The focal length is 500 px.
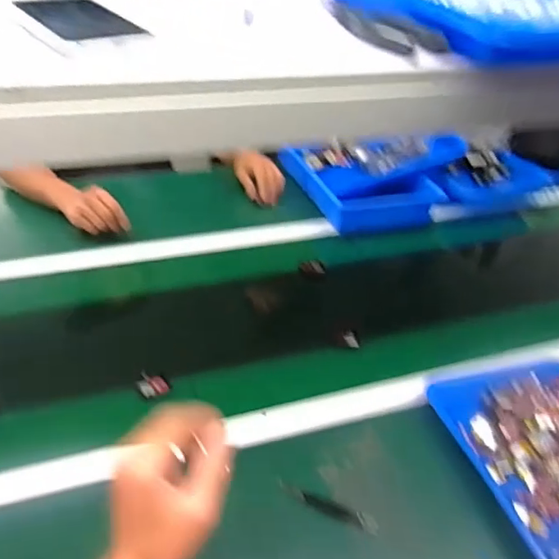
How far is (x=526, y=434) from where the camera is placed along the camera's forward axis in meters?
0.666

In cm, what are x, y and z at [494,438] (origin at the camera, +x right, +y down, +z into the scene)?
(27.4, 21.0, 65.3)

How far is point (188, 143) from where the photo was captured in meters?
1.340

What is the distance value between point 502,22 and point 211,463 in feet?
1.361

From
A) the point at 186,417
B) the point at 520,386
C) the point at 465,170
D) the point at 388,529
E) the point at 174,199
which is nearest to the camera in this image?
the point at 186,417

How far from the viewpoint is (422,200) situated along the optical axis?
1130 mm

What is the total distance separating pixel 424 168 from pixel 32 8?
87.4 centimetres

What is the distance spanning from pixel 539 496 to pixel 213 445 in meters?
0.460

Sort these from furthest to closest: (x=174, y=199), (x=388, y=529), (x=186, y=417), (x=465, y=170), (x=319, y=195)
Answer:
(x=174, y=199) → (x=465, y=170) → (x=319, y=195) → (x=388, y=529) → (x=186, y=417)

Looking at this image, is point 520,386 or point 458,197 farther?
point 458,197

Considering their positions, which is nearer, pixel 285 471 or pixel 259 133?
pixel 285 471

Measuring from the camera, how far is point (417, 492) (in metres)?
0.582

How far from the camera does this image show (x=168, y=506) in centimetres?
32.5

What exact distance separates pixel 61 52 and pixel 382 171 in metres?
0.872

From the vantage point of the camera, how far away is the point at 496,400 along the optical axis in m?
0.692

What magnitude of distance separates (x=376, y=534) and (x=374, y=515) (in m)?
0.019

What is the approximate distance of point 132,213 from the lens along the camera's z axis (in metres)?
1.407

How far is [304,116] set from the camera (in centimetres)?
127.9

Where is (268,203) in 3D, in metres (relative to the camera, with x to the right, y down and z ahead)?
(-0.030, -0.148, 1.102)

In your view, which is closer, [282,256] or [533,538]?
[533,538]

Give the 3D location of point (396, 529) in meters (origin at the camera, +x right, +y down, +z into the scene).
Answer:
(0.129, 0.280, 0.539)

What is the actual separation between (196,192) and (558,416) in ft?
3.307

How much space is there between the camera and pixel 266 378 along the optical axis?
0.842 meters
